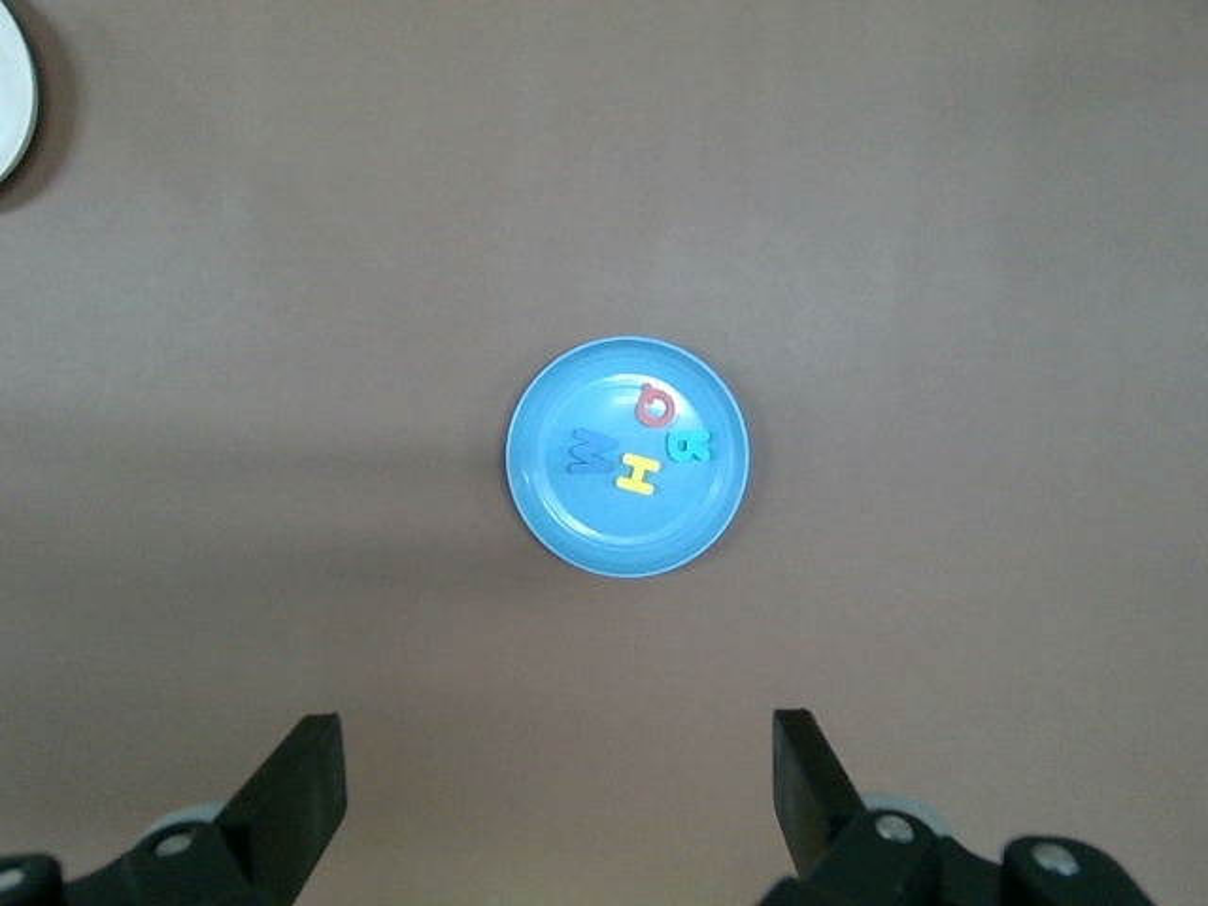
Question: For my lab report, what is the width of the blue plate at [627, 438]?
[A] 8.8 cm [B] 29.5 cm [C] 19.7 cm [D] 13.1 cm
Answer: C

